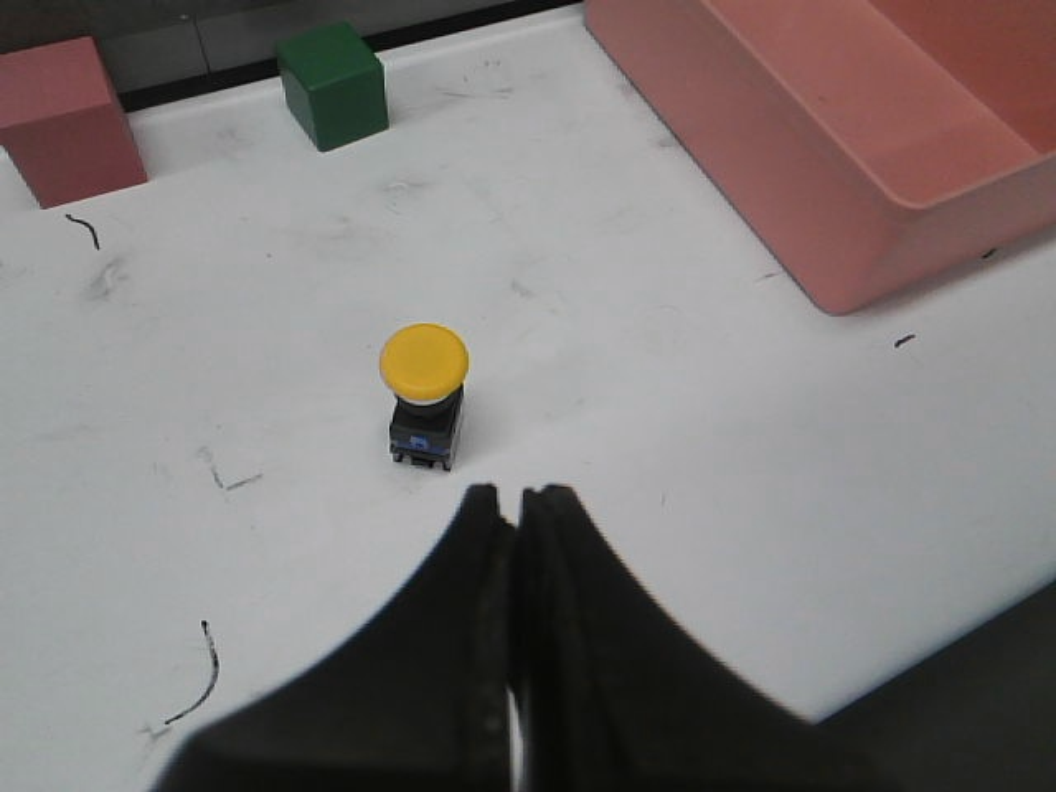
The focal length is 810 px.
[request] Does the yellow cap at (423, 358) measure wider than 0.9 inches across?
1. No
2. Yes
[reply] 2. Yes
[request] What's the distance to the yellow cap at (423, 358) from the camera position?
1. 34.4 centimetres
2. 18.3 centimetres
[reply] 1. 34.4 centimetres
